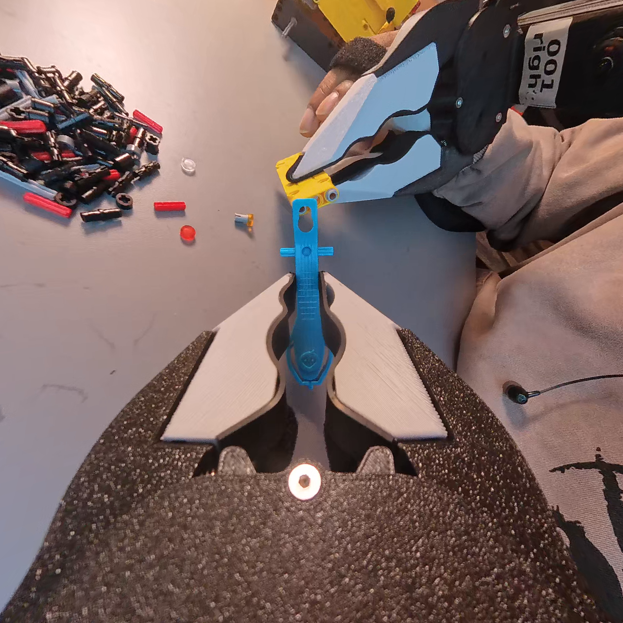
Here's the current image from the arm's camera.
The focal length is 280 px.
Question: does the surface at (286, 32) sit further than 500 millimetres away from the lens
Answer: No.

Question: Now find how far the surface at (110, 98) is from the surface at (610, 35). Don't use digits.
Answer: Two hundred forty-nine millimetres.

Question: Roughly how far is the surface at (286, 32) from the surface at (254, 0) in the actual scene? Don't use digits.
Answer: Sixty millimetres.

Question: How far away from the viewer does the surface at (576, 284) sit? Don't use digits.
Answer: Two hundred twenty millimetres.

Question: What's the z-distance of the surface at (6, 575) from the camera? Don't use digits.
Answer: Ninety-one millimetres.

Question: Which lies at a shorter distance from the camera: the surface at (74, 33) or the surface at (610, 35)?
Answer: The surface at (610, 35).

Question: How far off is the surface at (254, 0) from whoever took this picture? Don't use digits.
Answer: Two hundred seventy-two millimetres.

